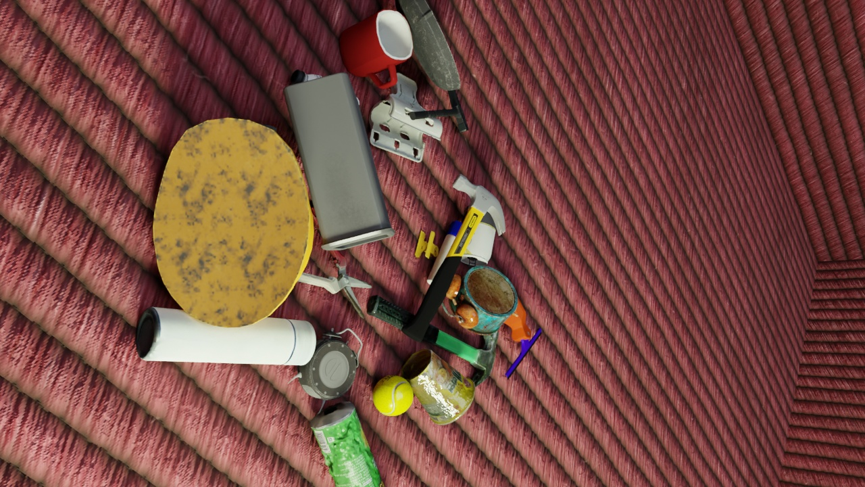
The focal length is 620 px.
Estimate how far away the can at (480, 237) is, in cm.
120.2
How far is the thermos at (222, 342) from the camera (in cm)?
83.0
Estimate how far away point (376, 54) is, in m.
0.996
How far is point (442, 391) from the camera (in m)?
1.022
